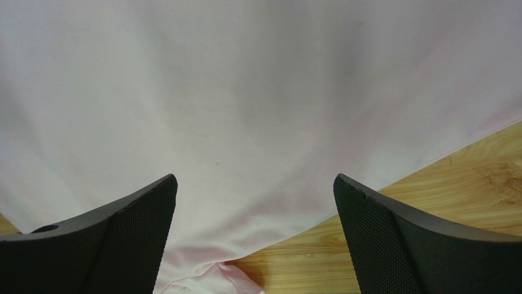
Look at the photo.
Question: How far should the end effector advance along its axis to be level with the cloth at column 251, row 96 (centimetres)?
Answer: 7.2 cm

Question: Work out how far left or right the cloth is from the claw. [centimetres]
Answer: left by 0.4 cm

